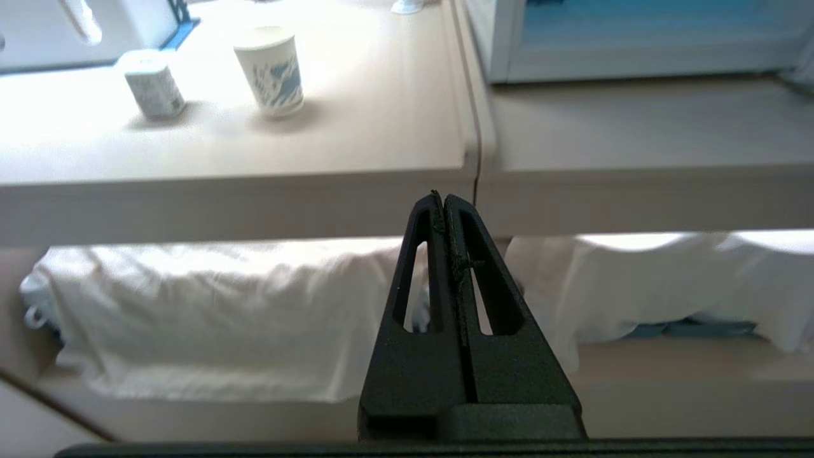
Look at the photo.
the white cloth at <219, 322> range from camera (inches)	30.0
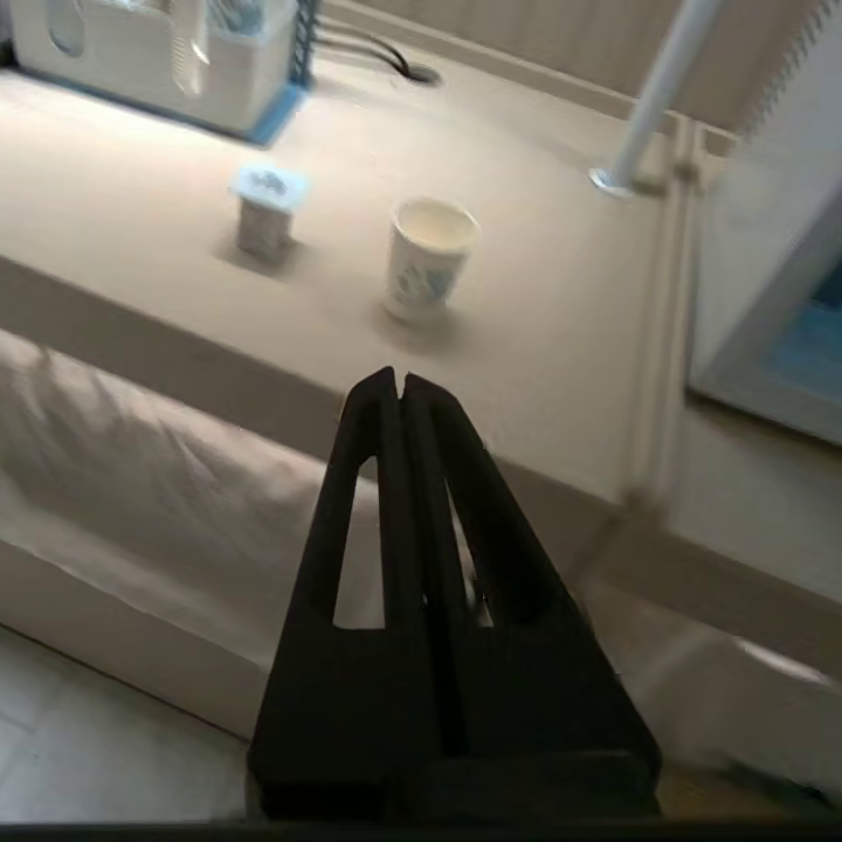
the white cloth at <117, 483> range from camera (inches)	39.4
